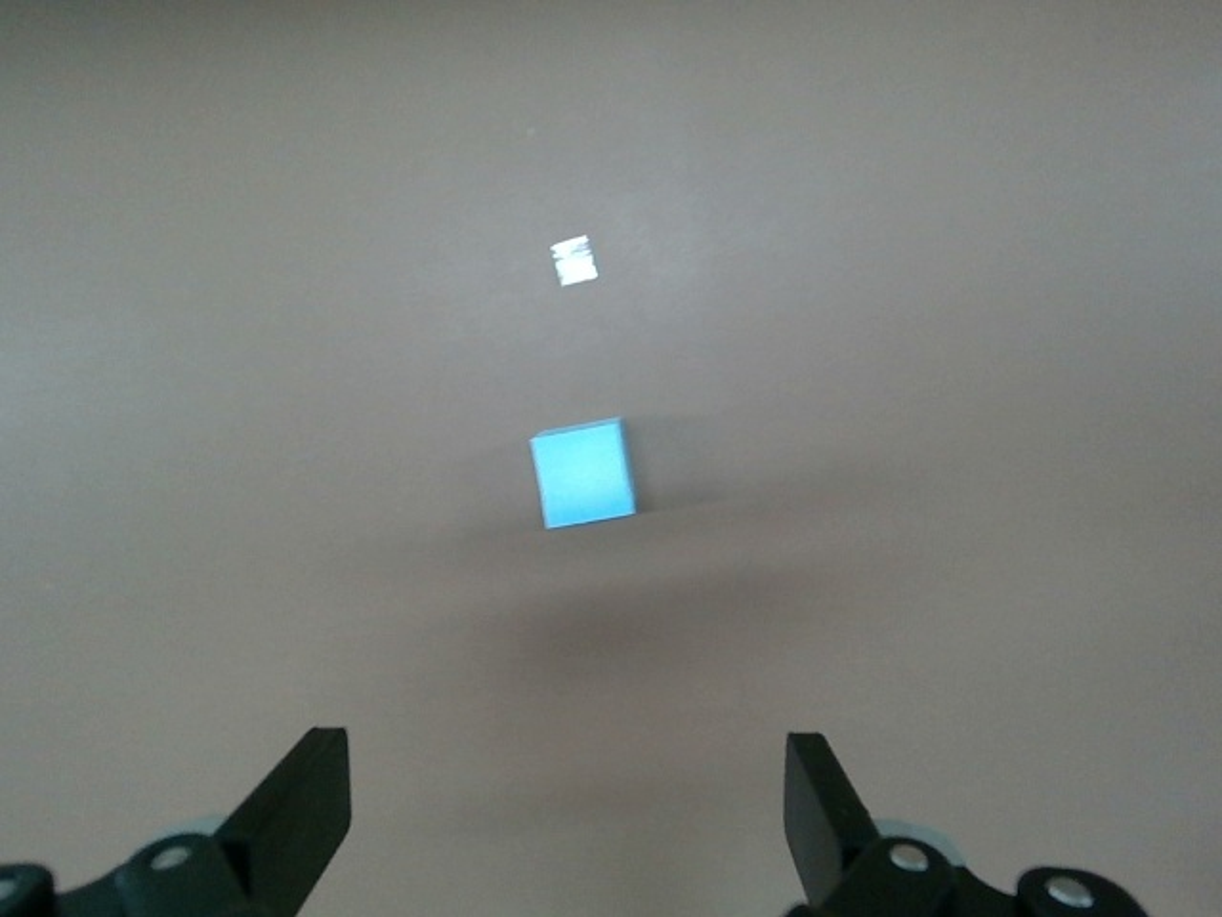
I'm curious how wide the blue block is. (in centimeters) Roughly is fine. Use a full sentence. The breadth of the blue block is about 6 centimetres.
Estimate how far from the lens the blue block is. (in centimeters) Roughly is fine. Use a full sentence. Measured from the camera, the blue block is 50 centimetres away.
